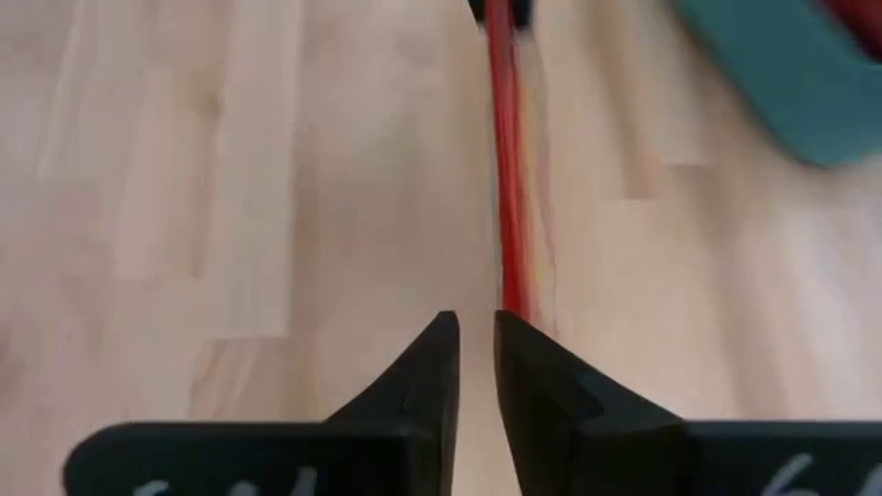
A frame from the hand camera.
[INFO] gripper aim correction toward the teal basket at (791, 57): 21 centimetres right, 7 centimetres up
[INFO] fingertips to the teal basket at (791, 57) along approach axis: 20 centimetres
